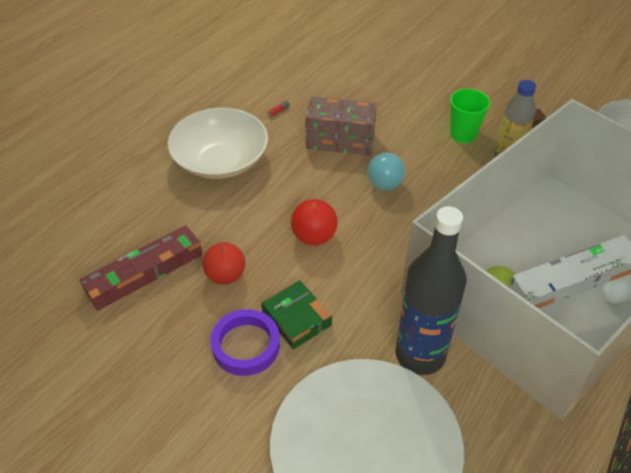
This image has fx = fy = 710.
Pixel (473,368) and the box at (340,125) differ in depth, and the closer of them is pixel (473,368).
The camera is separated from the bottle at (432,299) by 88.5 centimetres.
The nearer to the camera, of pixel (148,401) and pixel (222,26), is pixel (148,401).
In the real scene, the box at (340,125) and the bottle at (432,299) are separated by 50.0 centimetres, point to point.
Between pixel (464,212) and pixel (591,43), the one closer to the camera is pixel (464,212).
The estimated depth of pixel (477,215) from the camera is 115.5 centimetres.
